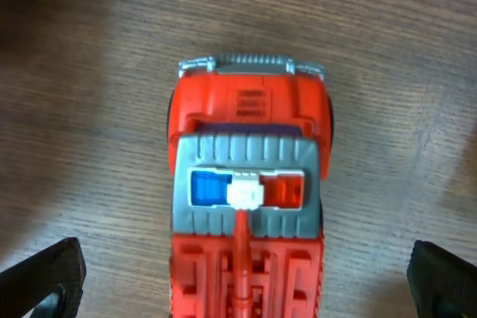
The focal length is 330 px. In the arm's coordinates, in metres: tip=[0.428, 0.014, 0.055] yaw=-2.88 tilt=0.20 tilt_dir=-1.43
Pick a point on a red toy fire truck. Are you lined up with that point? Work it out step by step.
Red toy fire truck: at (247, 196)
Spot straight below the gripper: (248, 255)
Offset right in the picture ≈ -0.001 m
Offset up in the picture ≈ 0.020 m
Picture right, in the arm's axes = (cos(yaw), sin(yaw)) = (cos(-2.88), sin(-2.88)) = (-0.966, -0.259)
Picture up, in the arm's axes = (-sin(yaw), cos(yaw)) = (0.259, -0.966)
Move = offset right · picture right + offset up · picture up = -0.001 · (-0.966, -0.259) + 0.020 · (0.259, -0.966) = (0.006, -0.019) m
New position = tip + move = (0.428, 0.014) + (0.006, -0.019) = (0.434, -0.005) m
Length of the move = √(0.006² + (-0.019)²) = 0.01992 m
Lined up (within 0.02 m)? 0.01992 < 0.02, so yes
